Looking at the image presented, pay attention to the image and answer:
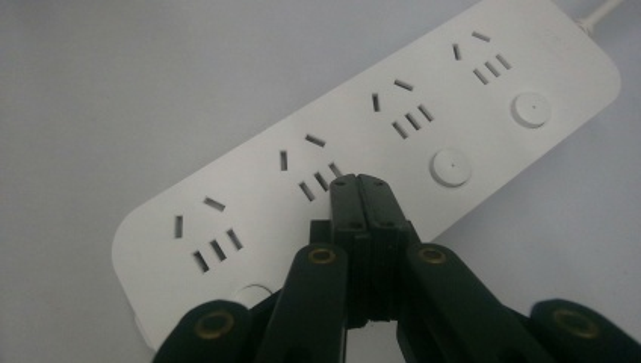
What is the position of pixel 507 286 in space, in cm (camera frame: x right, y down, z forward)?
(8.0, 4.5, 14.0)

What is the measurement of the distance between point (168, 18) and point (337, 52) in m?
0.091

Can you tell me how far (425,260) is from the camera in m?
0.066

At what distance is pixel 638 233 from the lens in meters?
0.148

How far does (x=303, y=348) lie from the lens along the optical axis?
47 millimetres

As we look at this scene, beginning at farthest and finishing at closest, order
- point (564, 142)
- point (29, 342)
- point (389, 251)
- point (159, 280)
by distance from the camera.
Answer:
1. point (564, 142)
2. point (29, 342)
3. point (159, 280)
4. point (389, 251)

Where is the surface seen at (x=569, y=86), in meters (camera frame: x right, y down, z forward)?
(0.100, -0.038, 0.131)

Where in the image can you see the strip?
(263, 182)

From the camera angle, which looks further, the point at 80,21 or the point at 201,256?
the point at 80,21

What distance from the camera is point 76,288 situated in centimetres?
13.2

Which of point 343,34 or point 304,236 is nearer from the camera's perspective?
point 304,236

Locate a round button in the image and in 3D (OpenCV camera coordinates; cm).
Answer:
(449, 167), at (4.7, -0.5, 11.9)

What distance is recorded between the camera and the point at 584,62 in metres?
0.134

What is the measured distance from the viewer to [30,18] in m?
0.168

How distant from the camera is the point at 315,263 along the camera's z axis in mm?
67

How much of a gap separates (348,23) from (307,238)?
0.123 metres

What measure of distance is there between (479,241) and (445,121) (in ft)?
0.189

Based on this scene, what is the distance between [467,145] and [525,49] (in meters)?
0.053

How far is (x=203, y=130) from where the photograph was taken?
15.4 cm
